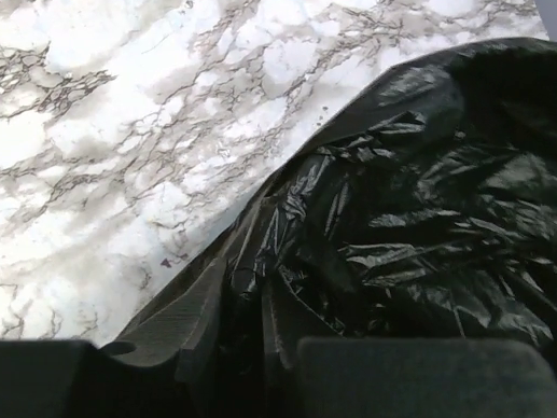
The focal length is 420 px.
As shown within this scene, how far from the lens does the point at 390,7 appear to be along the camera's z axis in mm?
490

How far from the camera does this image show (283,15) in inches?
17.18

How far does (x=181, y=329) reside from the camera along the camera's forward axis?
8.5 centimetres

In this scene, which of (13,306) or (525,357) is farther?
(13,306)

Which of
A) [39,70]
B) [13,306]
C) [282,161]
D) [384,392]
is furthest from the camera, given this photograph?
[282,161]

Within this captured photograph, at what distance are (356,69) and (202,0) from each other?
0.577 feet

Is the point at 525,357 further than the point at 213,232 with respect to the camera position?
No

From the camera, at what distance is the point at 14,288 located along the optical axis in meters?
0.325

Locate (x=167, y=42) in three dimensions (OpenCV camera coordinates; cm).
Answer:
(-10.3, -15.4, 38.8)

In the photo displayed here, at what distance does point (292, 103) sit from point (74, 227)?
9.34 inches

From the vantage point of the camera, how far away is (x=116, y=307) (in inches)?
13.88

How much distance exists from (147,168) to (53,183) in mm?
77

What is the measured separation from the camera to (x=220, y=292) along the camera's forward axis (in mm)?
125

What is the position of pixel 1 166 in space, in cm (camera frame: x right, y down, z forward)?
(-22.2, -3.4, 32.9)

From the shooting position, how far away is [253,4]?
42.5 centimetres

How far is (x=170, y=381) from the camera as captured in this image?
6.6cm

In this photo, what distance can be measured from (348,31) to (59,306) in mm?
396

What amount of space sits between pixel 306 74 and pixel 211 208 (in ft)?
0.567

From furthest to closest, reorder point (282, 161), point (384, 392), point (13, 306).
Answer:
point (282, 161), point (13, 306), point (384, 392)

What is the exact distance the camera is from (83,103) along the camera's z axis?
14.02 inches

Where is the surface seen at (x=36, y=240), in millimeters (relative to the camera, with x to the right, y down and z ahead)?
(-197, 26, 333)

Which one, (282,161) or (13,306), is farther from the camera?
(282,161)

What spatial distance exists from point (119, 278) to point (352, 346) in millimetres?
354
